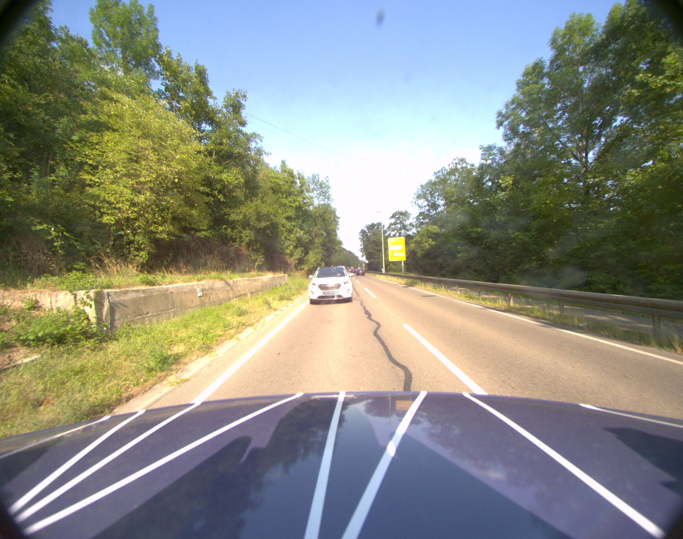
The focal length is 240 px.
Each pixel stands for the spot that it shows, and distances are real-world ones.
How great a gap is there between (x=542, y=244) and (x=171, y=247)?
18492 millimetres

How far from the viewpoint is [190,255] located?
11486 millimetres

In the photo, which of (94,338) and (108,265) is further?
(108,265)

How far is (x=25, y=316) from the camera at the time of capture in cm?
416

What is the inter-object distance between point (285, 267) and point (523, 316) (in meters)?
19.7

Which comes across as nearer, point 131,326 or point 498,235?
point 131,326

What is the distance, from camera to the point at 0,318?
404 cm

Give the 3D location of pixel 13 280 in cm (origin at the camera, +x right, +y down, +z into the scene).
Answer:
(-706, 17, 514)

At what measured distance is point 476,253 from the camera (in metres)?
17.6

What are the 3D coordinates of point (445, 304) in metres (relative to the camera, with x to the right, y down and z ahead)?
(4.41, 1.38, 10.25)

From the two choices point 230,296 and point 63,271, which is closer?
point 63,271

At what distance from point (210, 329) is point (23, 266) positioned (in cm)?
418

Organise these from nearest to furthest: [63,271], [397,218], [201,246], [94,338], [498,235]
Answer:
[94,338] → [63,271] → [201,246] → [498,235] → [397,218]

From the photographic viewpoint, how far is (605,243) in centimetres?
803

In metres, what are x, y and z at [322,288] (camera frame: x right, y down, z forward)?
(-0.84, 0.66, 9.94)

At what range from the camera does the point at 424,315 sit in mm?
8062

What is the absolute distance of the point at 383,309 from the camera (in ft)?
30.2

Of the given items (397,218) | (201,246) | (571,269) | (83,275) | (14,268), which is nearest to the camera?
(14,268)

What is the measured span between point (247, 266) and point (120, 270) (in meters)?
9.04

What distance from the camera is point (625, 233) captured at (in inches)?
307

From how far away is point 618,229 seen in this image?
875cm

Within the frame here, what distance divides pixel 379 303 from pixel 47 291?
32.1 feet

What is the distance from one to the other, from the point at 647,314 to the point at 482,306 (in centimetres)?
483
